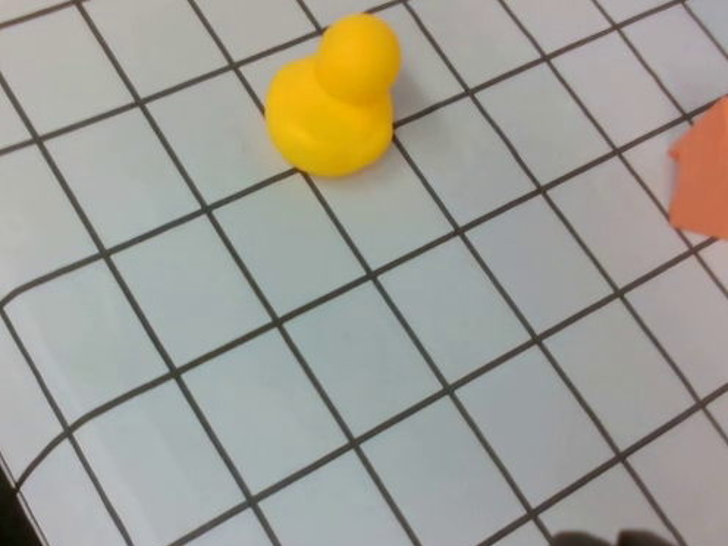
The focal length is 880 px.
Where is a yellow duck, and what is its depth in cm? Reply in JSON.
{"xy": [333, 99], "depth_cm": 30.6}
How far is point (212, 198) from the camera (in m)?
0.314
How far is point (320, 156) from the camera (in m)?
0.309
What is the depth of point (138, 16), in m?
0.340
